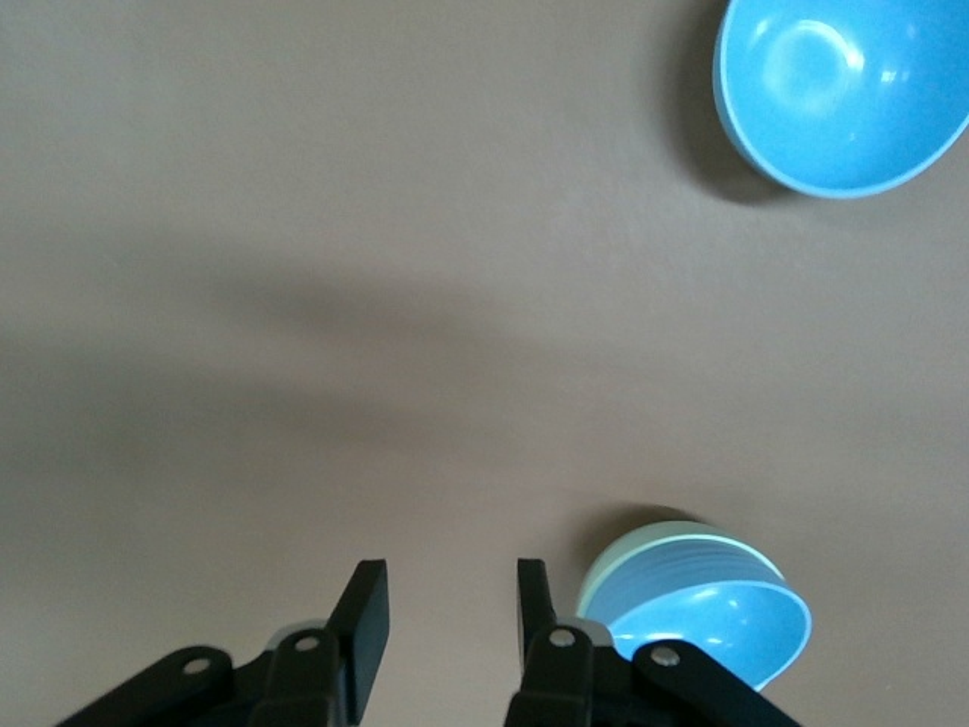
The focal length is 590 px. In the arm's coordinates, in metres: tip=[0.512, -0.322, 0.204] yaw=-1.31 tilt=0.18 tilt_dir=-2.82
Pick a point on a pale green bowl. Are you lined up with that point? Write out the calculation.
Pale green bowl: pixel (629, 559)
Where the gripper would land: (468, 380)
Offset right in the picture ≈ 0.092 m
Offset up in the picture ≈ -0.097 m
Picture right, in the arm's axes = (cos(yaw), sin(yaw)) = (cos(-1.31), sin(-1.31)) = (0.258, -0.966)
Picture up, in the arm's axes = (-sin(yaw), cos(yaw)) = (0.966, 0.258)
Move = offset right × picture right + offset up × picture up = 0.092 × (0.258, -0.966) + (-0.097) × (0.966, 0.258) = (-0.070, -0.114) m
New position = tip + move = (0.512, -0.322) + (-0.070, -0.114) = (0.442, -0.436) m
Length of the move = √((-0.070)² + (-0.114)²) = 0.134 m
Lined up (within 0.02 m)? 0.134 ≥ 0.02, so no
